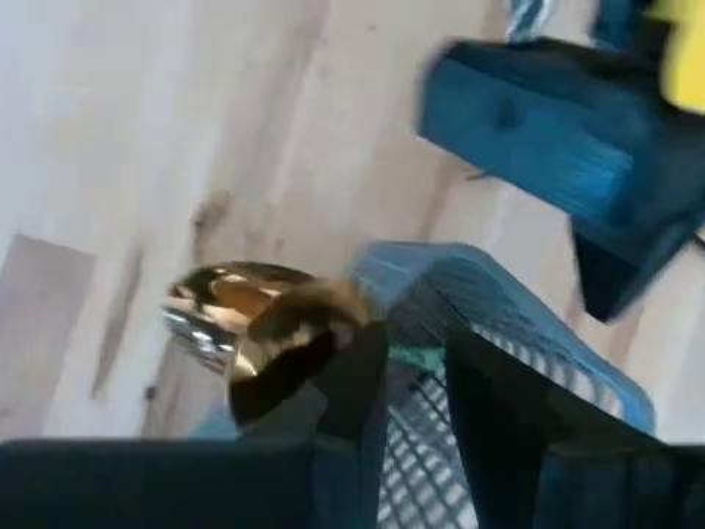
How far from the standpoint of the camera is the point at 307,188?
28.7 centimetres

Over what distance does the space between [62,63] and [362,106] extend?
0.544 ft

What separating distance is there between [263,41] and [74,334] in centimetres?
19.9

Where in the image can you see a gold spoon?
(259,326)

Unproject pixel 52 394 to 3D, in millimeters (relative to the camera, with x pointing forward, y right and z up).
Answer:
(277, -170, -73)

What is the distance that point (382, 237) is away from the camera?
0.295 meters

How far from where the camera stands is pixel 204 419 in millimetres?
288

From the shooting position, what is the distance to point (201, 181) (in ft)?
0.914

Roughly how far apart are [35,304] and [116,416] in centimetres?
7.7

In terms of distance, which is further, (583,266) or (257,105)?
(257,105)

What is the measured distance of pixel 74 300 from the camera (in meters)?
0.275

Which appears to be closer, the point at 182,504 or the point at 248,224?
the point at 182,504

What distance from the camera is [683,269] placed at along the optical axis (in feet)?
1.052

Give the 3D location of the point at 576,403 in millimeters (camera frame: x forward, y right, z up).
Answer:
(67, 32, -20)

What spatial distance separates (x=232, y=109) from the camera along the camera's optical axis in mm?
278

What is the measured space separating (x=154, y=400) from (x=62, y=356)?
0.056 metres

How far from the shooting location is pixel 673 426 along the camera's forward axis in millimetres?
327

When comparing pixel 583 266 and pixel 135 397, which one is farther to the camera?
pixel 135 397
